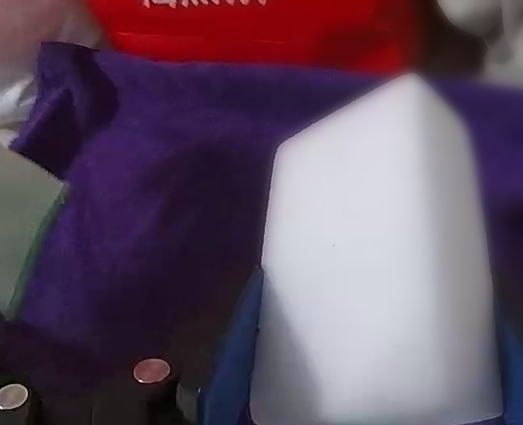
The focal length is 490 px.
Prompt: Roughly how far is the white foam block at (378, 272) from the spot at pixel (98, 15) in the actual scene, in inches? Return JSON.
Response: {"answer_in": 12.3}

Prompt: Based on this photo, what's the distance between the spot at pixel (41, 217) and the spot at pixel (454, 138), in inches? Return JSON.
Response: {"answer_in": 7.0}

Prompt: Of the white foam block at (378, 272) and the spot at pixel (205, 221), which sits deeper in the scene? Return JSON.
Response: {"answer": "spot at pixel (205, 221)"}

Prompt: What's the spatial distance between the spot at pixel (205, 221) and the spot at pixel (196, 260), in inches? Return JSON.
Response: {"answer_in": 1.0}

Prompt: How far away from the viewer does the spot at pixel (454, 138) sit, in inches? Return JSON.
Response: {"answer_in": 4.3}

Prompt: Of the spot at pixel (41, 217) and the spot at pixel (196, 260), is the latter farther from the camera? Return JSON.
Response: {"answer": true}

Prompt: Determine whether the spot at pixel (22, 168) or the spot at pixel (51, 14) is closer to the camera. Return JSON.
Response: {"answer": "spot at pixel (22, 168)"}

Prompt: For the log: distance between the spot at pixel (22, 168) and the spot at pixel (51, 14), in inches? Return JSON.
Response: {"answer_in": 7.1}

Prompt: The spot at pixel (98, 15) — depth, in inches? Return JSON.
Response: {"answer_in": 12.9}

